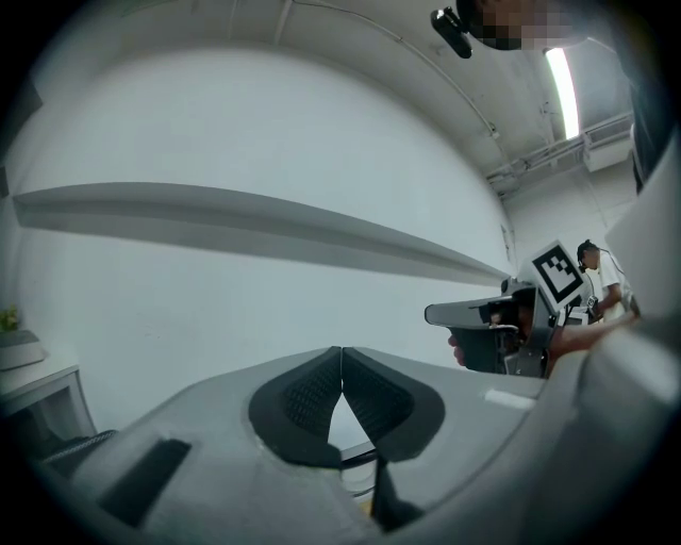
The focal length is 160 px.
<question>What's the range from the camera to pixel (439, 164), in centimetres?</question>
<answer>about 101.2 cm</answer>
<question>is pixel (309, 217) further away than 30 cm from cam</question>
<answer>yep</answer>
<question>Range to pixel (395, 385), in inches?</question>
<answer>about 2.4 in</answer>
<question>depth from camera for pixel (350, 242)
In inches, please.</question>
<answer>about 29.0 in</answer>
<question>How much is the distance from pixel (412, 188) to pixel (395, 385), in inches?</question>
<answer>about 35.9 in</answer>
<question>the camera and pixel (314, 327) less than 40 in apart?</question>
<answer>yep</answer>
